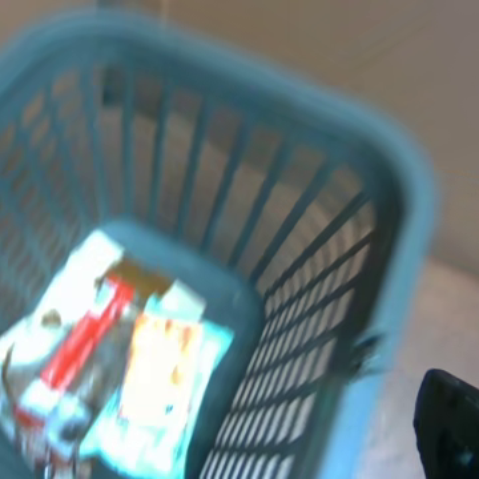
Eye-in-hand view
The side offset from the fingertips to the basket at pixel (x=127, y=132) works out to 1.9 inches left.
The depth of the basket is 15.8 inches.
